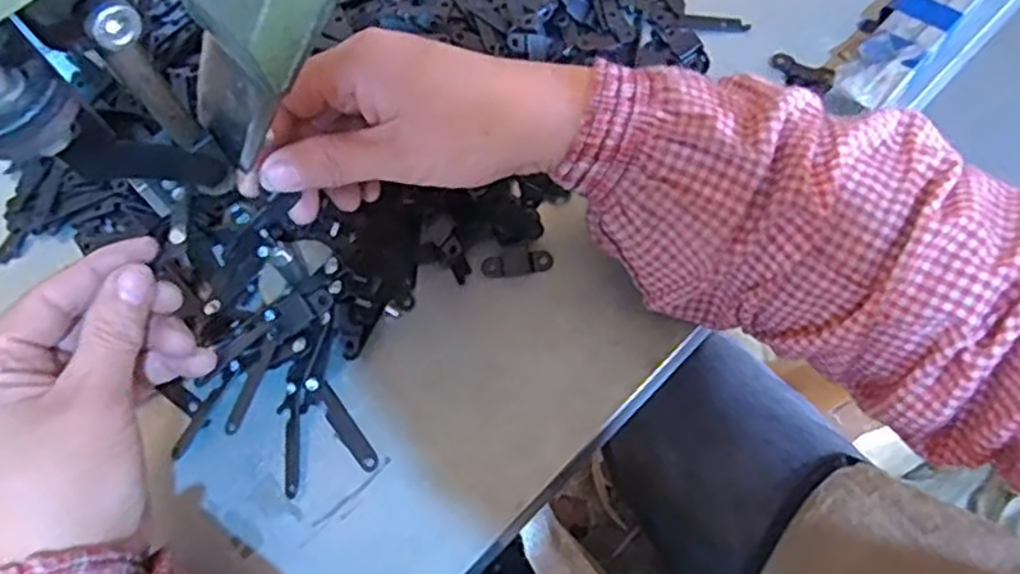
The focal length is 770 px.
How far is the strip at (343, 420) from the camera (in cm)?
35.1
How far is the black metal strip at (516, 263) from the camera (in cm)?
38.2
